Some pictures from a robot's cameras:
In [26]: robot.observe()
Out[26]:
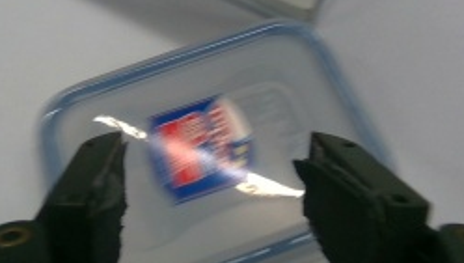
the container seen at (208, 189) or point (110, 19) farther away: Point (110, 19)
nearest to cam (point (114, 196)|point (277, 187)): Point (114, 196)
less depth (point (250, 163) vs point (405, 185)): Point (405, 185)
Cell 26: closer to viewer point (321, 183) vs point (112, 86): Point (321, 183)
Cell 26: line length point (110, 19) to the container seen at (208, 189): 14.1 cm
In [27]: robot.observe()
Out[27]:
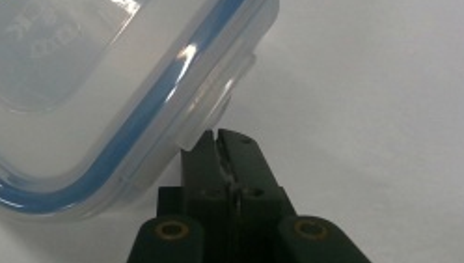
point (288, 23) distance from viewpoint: 14.3 cm
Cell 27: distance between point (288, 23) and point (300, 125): 3.7 cm
